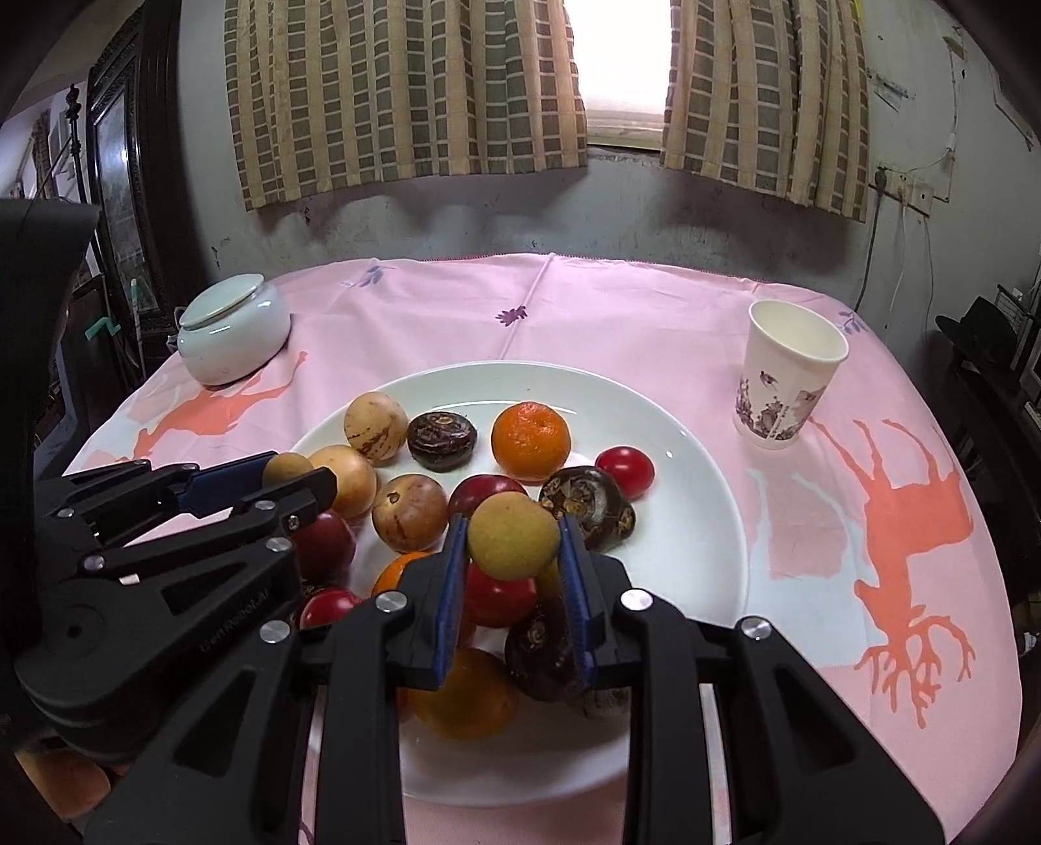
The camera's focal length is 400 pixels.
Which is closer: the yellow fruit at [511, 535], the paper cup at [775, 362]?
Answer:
the yellow fruit
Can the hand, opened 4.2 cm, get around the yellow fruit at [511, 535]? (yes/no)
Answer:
yes
